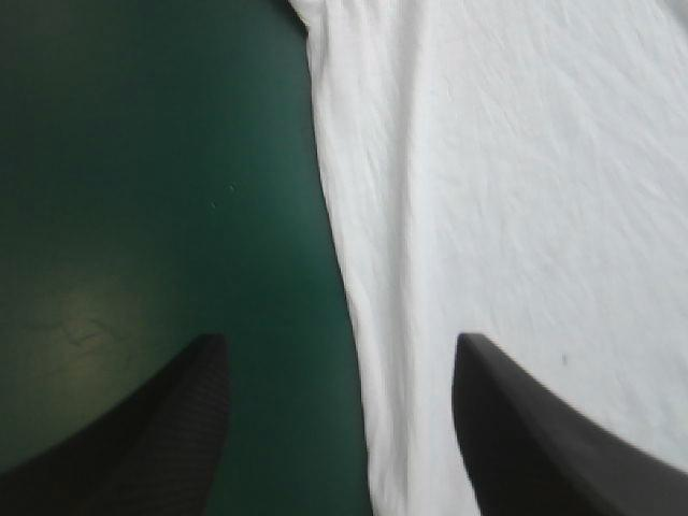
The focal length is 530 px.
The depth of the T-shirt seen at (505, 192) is 0.286 meters.
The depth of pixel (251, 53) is 0.287 meters.
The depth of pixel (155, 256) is 0.279 meters.
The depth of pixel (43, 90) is 0.281 meters.
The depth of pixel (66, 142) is 0.280 meters.
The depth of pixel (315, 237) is 0.283 meters.
